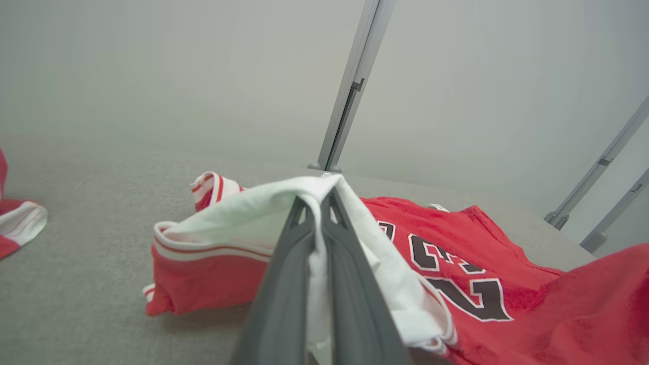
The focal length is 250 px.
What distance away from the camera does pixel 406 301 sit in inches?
4.65

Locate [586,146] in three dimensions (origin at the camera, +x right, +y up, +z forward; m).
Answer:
(1.002, 0.120, 0.897)

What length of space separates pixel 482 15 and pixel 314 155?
565mm

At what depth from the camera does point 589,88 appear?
30.17 inches

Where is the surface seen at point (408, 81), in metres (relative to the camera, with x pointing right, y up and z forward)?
(0.228, 0.258, 0.662)

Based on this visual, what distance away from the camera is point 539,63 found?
27.26 inches

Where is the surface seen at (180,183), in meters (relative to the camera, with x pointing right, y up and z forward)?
(-0.172, -0.007, 0.296)

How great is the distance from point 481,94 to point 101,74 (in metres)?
0.977

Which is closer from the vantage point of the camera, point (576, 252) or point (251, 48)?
point (576, 252)

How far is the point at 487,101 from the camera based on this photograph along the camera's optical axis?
0.731m

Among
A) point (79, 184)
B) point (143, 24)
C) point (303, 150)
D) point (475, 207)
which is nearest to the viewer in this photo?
point (79, 184)

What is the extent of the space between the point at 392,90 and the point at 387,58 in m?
0.084

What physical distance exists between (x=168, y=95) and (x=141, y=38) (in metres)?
0.124

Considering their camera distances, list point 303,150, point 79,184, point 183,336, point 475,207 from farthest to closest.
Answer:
1. point 303,150
2. point 475,207
3. point 79,184
4. point 183,336

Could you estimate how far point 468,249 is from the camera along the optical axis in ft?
0.990

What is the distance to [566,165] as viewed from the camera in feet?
3.050

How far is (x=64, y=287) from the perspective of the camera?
6.37 inches

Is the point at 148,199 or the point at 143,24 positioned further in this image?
the point at 143,24

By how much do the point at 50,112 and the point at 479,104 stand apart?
1.123 m

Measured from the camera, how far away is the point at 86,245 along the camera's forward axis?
19.4 cm

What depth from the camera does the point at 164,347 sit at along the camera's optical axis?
151 millimetres

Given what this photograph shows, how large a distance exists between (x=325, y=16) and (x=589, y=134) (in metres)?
1.052

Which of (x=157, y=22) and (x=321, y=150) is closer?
(x=157, y=22)
